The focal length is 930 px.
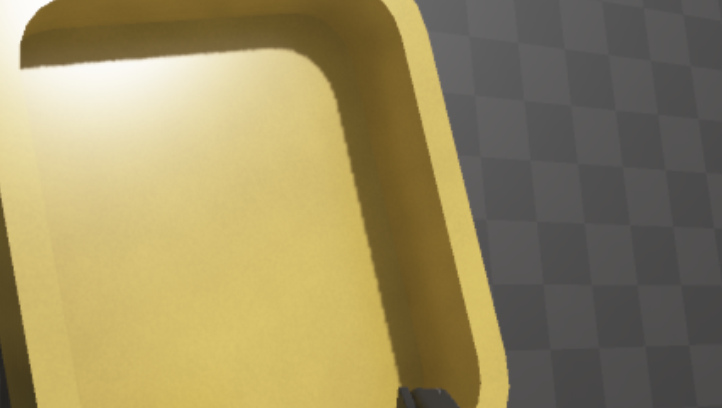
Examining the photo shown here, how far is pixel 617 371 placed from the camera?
26.1cm

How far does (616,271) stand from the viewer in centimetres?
26.7

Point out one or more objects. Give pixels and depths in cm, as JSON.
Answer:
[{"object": "tray", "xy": [219, 242], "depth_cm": 20.2}]

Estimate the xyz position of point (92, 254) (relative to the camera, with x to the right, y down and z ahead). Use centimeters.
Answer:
(-5.5, 1.1, 18.6)

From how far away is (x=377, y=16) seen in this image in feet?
0.706

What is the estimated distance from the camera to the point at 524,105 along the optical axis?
0.260 meters

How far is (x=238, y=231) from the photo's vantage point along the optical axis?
20.5 centimetres

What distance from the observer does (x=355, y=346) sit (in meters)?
0.216

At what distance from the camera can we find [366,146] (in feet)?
0.745

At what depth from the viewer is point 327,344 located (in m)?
0.212
